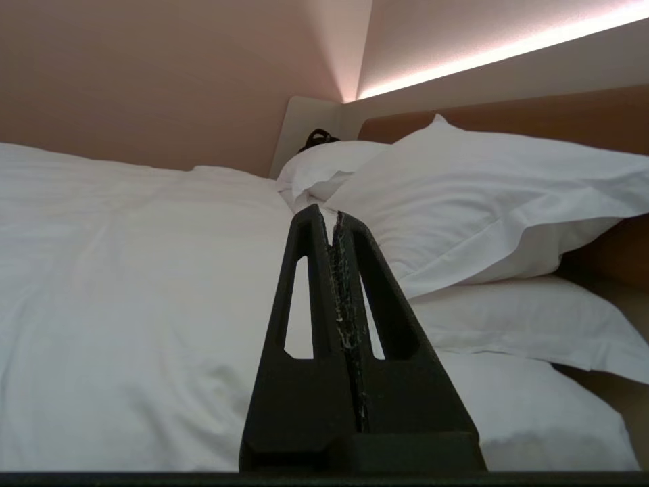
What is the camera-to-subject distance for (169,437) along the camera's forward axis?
1.116 ft

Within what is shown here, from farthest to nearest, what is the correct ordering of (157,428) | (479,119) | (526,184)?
(479,119)
(526,184)
(157,428)

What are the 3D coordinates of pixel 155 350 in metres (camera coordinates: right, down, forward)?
(-0.154, 0.097, 0.391)

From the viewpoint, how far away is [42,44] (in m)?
2.22

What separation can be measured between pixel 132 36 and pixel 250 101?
0.71m

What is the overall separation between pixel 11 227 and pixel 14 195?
0.29 metres

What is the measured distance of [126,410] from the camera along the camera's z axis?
345 millimetres

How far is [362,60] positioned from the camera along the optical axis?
2.63 m

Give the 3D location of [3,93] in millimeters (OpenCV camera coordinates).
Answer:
(-1724, -803, 2241)

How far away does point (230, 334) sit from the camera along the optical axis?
16.51 inches

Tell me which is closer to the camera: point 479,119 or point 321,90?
point 479,119

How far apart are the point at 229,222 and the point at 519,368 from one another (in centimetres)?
49.6

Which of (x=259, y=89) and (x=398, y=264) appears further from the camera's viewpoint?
(x=259, y=89)

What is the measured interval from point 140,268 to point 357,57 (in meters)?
2.45

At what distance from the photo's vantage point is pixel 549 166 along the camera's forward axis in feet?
2.09

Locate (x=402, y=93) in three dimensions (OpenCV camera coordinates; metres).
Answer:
(0.308, -0.598, 1.765)

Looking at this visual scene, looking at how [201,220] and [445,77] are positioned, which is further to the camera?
[445,77]

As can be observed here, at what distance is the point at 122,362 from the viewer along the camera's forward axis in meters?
0.38

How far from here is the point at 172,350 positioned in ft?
1.28

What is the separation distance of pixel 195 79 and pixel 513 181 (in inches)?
88.85

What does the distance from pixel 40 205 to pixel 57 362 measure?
627 millimetres

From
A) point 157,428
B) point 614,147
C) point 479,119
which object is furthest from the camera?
point 479,119

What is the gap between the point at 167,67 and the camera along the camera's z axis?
94.63 inches
